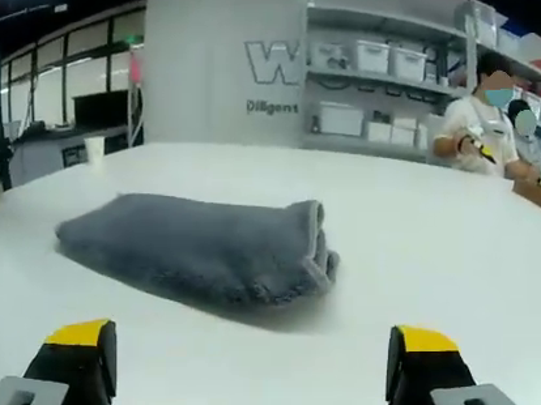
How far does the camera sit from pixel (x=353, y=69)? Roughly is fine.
1.9 metres

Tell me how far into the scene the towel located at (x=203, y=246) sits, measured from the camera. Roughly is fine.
0.3 metres

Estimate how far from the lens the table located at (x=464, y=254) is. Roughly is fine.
0.3 metres

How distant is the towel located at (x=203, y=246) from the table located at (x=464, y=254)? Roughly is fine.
0.4 metres

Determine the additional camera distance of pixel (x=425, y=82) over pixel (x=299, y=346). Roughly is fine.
1.6 metres

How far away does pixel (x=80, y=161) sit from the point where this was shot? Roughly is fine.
2.0 metres

